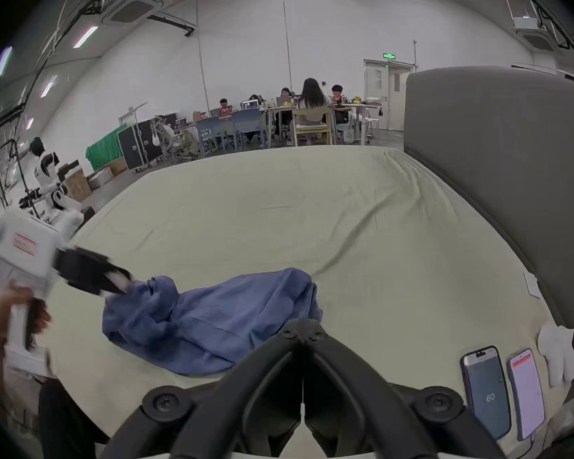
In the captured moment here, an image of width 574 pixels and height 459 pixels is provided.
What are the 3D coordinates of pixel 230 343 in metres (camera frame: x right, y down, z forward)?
(-0.078, 0.152, 0.233)

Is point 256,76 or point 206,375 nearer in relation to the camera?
point 206,375

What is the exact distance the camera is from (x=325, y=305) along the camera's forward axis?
305 mm

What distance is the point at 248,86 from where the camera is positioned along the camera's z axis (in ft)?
15.586

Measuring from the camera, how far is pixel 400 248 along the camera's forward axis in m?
0.387

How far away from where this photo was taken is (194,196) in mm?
754

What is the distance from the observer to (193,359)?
0.766ft

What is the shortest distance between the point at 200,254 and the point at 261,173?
52.4cm

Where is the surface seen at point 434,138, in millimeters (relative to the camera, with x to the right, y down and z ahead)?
(679, -443, 698)

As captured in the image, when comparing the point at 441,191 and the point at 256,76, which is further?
the point at 256,76

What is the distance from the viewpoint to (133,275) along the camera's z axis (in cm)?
41.3

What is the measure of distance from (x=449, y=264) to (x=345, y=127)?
13.269 ft

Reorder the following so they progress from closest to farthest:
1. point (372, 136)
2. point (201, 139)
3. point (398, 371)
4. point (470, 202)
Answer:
point (398, 371)
point (470, 202)
point (201, 139)
point (372, 136)

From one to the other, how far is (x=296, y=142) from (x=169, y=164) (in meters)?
3.310

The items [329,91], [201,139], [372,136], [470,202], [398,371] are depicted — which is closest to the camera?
[398,371]

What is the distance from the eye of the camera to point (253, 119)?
9.260ft

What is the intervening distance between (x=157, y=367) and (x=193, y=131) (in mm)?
4856

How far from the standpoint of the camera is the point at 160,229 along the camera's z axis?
1.913 feet

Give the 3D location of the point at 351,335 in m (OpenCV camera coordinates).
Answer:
(0.093, 0.157, 0.256)

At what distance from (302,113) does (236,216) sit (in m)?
2.492

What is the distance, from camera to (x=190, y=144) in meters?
3.793

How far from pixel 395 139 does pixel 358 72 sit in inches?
93.39
